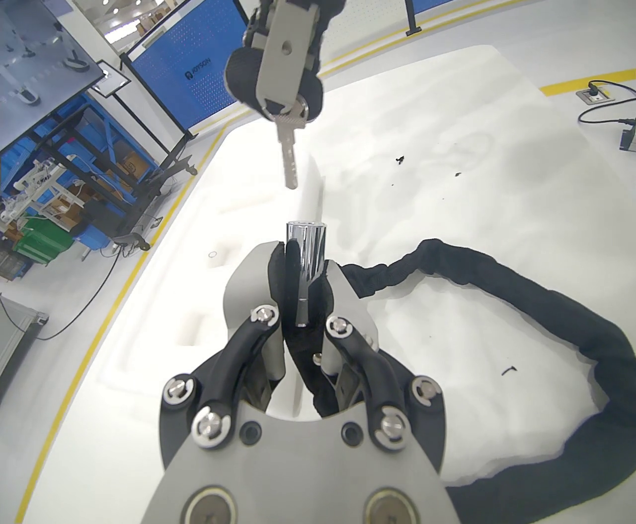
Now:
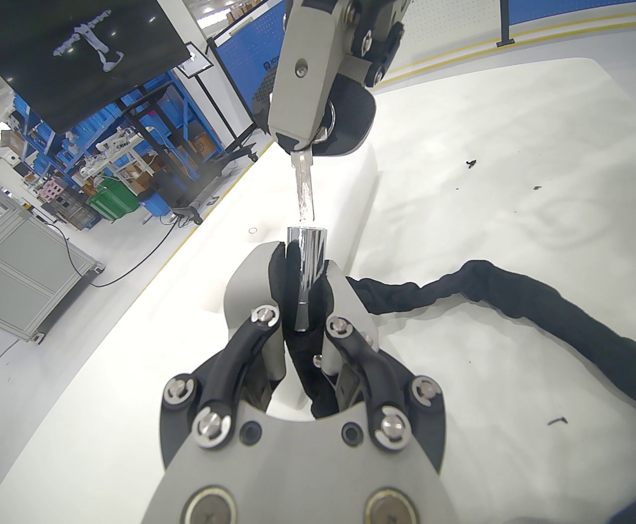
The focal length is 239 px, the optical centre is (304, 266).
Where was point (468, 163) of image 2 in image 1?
[397, 160]
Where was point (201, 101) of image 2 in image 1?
[124, 120]
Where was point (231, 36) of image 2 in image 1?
[145, 49]
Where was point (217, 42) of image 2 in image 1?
[132, 57]
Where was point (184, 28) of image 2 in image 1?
[93, 45]
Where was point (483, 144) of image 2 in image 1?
[407, 139]
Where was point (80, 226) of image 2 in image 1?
[11, 276]
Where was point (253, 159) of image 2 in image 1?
[192, 172]
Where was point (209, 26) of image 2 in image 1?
[119, 40]
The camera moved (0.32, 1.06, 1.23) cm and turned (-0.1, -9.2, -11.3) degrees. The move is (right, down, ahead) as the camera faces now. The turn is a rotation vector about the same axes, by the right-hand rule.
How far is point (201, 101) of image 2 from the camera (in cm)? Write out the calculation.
Match in image 1: (124, 120)
Lens distortion: too large to triangulate
Depth by eye ≈ 276.5 cm
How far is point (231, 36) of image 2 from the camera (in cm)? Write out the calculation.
Match in image 1: (145, 49)
Lens distortion: too large to triangulate
Depth by eye ≈ 265.9 cm
